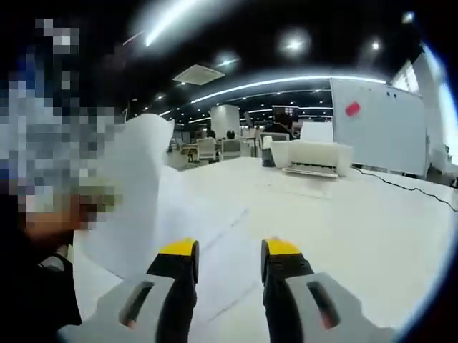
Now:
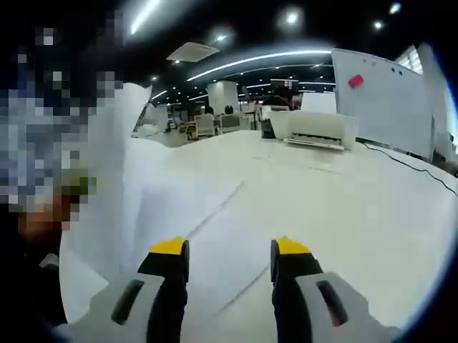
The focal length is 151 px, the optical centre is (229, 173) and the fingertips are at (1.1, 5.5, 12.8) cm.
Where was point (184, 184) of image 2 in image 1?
[193, 207]
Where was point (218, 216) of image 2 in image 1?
[224, 238]
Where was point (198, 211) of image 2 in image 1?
[207, 233]
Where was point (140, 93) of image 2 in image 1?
[165, 126]
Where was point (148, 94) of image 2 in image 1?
[172, 127]
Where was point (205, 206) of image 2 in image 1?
[212, 228]
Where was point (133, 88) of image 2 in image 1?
[158, 121]
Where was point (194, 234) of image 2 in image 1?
[204, 251]
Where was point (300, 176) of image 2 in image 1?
[296, 203]
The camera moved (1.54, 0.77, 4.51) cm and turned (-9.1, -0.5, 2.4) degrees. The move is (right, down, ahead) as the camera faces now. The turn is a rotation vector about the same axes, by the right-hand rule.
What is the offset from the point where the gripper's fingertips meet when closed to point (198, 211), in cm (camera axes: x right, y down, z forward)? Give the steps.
Same point in image 1: (207, 233)
Lens distortion: small
With the camera's turn undone = (207, 233) rotated by (9.1, 0.5, -2.4) degrees = (211, 207)
Disparity in x = 211 - 198 = 13 px
Pixels from centre = 211 - 229 = -18 px
Depth = (focal length * move right - pixels from centre * move ahead) / disparity = (151 * 1.54 - (-18) * 4.51) / 13 = (232.54 - (-81.18)) / 13 = 313.72 / 13 = 24.1 cm
Right of the camera: about -5.2 cm
Down from the camera: about 6.3 cm
From the fingertips = (right, down, depth) - fingertips = (-5.2, 6.3, 24.1) - (1.1, 5.5, 12.8) = (-6.3, 0.8, 11.3) cm
Between the fingers? no
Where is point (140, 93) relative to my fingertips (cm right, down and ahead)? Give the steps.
Same point in image 1: (165, 126)
Lens distortion: too large to triangulate
Depth: about 17.8 cm
Right of the camera: about -13.7 cm
Down from the camera: about -12.4 cm
From the fingertips = (right, down, depth) - fingertips = (-13.7, -12.4, 17.8) - (1.1, 5.5, 12.8) = (-14.8, -17.9, 5.0) cm
Between the fingers? no
